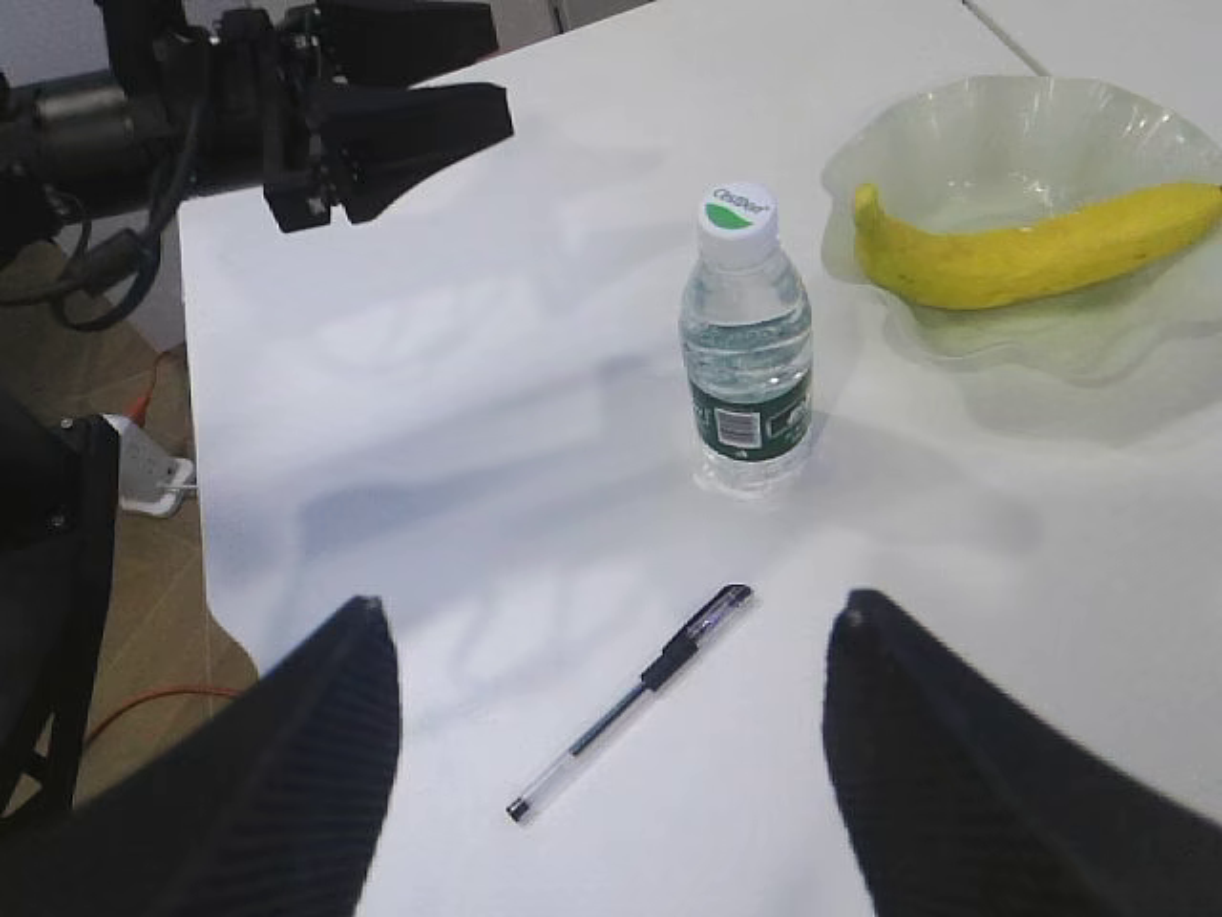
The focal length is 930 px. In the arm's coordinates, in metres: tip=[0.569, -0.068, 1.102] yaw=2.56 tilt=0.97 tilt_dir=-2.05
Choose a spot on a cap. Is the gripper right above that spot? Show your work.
Cap: pixel (739, 224)
Where the gripper would land: (710, 873)
Gap right in the image ≈ 0.034 m
Gap up in the image ≈ 0.223 m
Image right, in the arm's axes = (cos(yaw), sin(yaw)) = (cos(2.56), sin(2.56)) = (-0.836, 0.549)
Image up, in the arm's axes = (-sin(yaw), cos(yaw)) = (-0.549, -0.836)
Move = gap right × image right + gap up × image up = 0.034 × (-0.836, 0.549) + 0.223 × (-0.549, -0.836) = (-0.151, -0.168) m
New position = tip + move = (0.569, -0.068) + (-0.151, -0.168) = (0.418, -0.236) m
Length of the move = √((-0.151)² + (-0.168)²) = 0.226 m
Lined up (within 0.02 m)? 0.226 ≥ 0.02, so no
